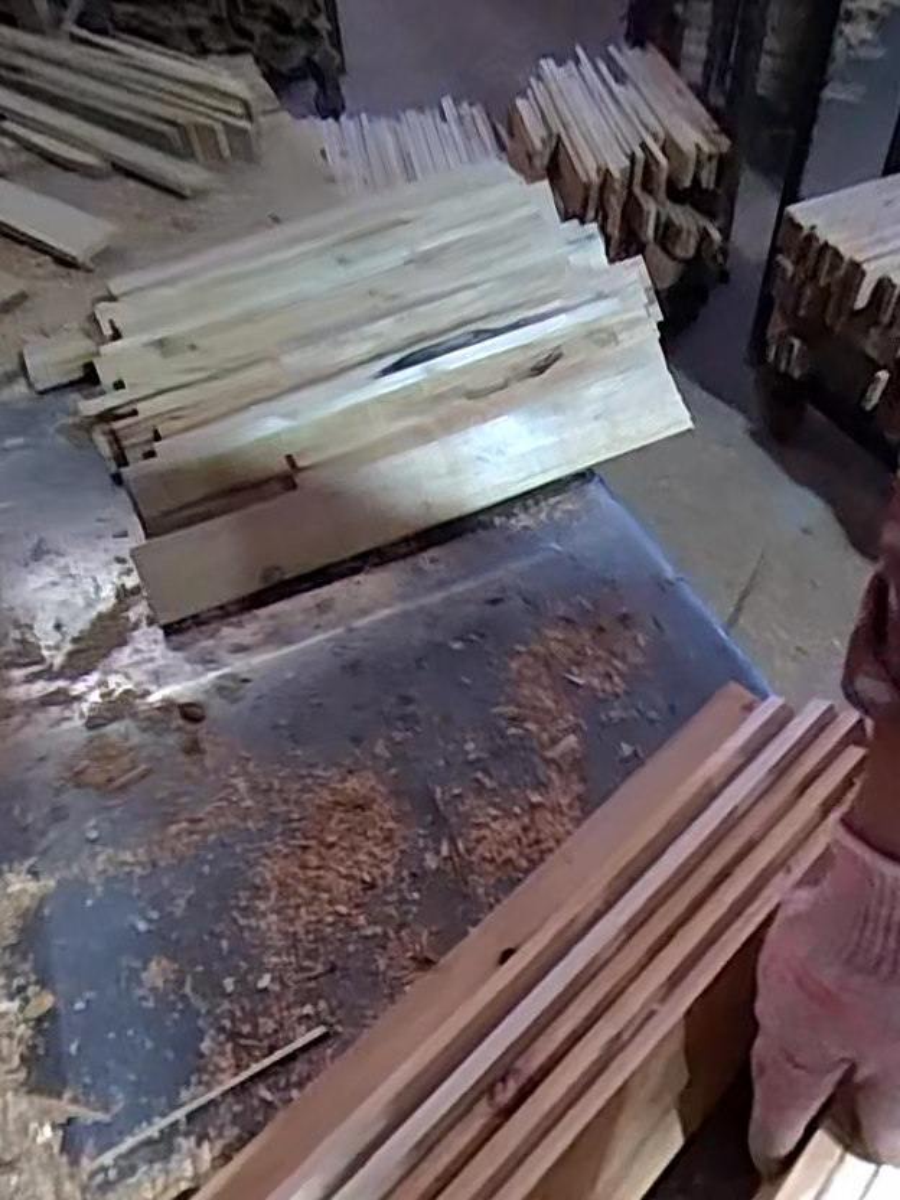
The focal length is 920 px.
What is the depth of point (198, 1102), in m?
0.522
